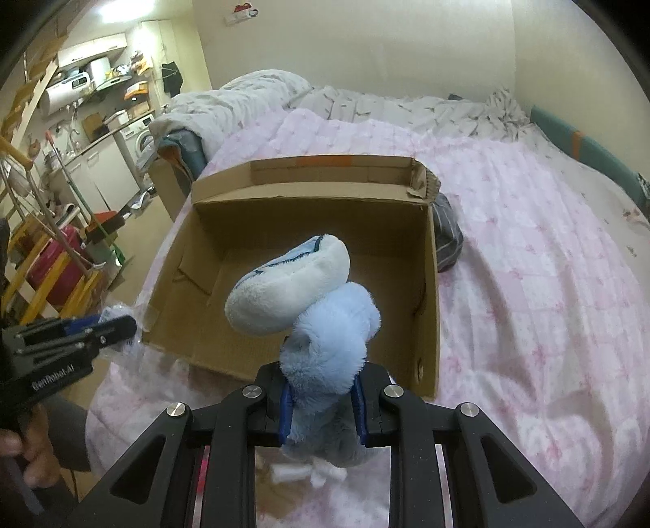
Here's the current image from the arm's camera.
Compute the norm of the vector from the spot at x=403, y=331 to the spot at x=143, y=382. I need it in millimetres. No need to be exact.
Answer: 347mm.
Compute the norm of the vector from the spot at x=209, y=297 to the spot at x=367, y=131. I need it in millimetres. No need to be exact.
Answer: 681mm.
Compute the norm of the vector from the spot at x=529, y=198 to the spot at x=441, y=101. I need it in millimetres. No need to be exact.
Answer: 992mm.
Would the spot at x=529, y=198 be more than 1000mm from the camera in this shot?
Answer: No.
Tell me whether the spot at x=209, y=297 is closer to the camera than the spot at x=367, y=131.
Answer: Yes.
